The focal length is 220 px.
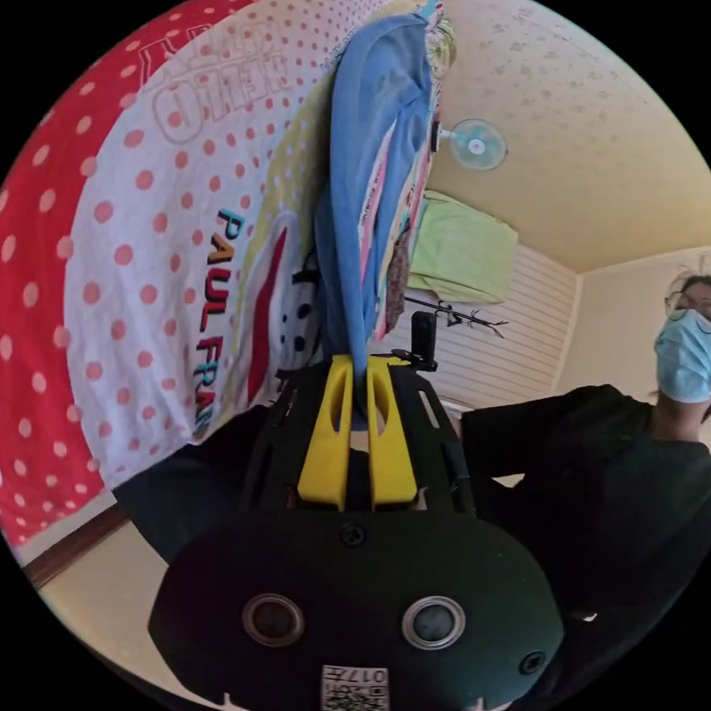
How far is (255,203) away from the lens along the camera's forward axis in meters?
0.141

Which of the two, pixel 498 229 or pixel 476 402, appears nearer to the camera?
pixel 498 229

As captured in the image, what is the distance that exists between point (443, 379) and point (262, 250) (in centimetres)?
306.5

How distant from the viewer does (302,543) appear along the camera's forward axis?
43 mm

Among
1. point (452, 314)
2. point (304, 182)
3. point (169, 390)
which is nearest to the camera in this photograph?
point (169, 390)

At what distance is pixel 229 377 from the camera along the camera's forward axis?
180mm

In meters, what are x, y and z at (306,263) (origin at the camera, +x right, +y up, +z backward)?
(-0.059, 0.109, -0.249)

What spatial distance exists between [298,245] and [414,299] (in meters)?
2.638

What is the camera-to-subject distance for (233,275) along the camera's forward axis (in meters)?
0.150

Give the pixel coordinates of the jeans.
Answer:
(355, 164)

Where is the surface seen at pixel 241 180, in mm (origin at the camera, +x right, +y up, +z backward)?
(-82, 124, -117)

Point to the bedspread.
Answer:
(162, 236)

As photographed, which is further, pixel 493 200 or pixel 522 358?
pixel 522 358

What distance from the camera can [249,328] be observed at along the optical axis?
7.49 inches

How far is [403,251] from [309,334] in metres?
0.911

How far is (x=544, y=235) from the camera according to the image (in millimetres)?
1880

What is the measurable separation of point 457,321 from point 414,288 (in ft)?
2.203

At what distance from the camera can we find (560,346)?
2.434 meters

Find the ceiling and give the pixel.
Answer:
(598, 132)

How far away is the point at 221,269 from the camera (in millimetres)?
138
